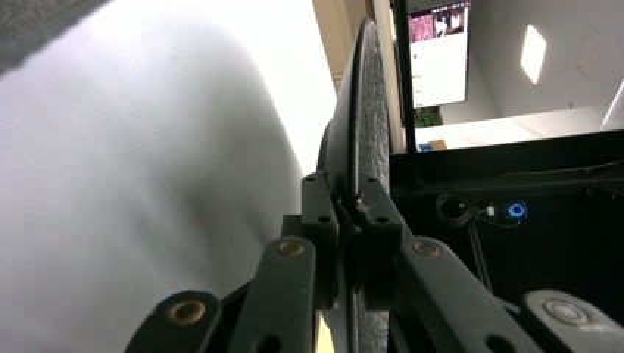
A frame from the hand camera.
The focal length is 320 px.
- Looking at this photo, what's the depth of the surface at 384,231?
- 7.9 centimetres.
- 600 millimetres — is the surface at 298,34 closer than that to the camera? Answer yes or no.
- Yes.
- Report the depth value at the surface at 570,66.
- 332.4 centimetres.
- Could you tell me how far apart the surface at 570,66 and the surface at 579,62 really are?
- 10.9 centimetres.
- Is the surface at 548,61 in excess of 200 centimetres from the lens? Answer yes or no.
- Yes.
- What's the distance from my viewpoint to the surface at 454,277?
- 6.1 centimetres.
